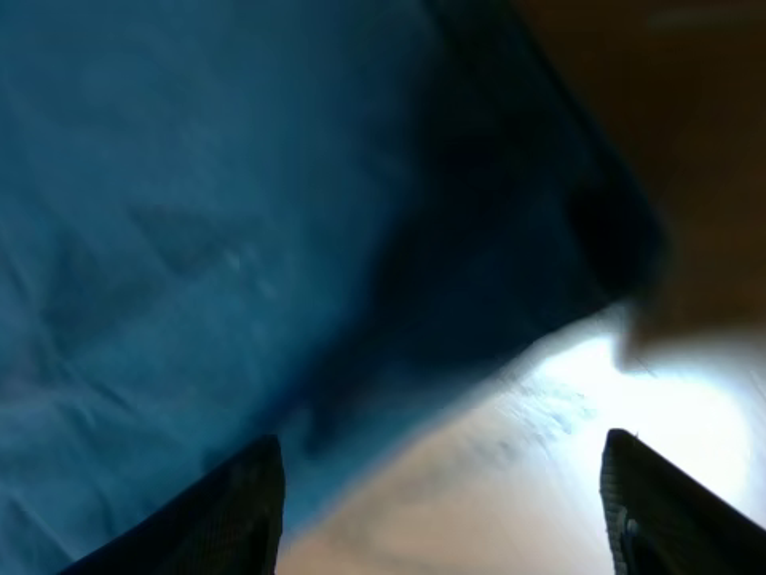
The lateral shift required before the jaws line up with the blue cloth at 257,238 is 2 inches to the left.
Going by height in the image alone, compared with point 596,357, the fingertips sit lower.
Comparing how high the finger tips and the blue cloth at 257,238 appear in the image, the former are lower.
